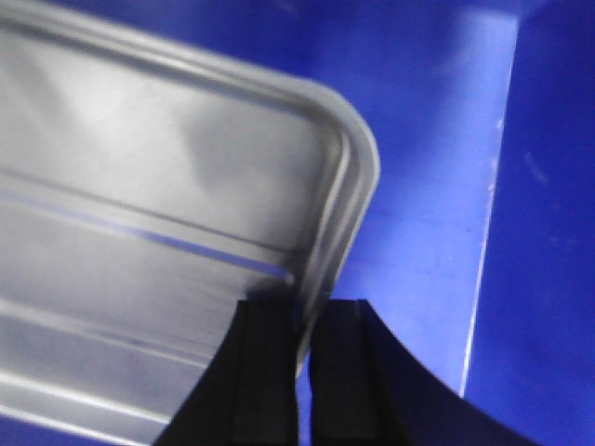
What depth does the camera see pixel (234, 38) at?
Roughly 30.4 centimetres from the viewpoint.
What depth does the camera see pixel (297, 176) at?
Roughly 11.5 centimetres from the viewpoint.
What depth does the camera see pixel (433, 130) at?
Roughly 31.7 centimetres from the viewpoint.
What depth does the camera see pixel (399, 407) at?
Roughly 6.9 centimetres from the viewpoint.
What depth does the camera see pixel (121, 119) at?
Roughly 11.8 centimetres from the viewpoint.
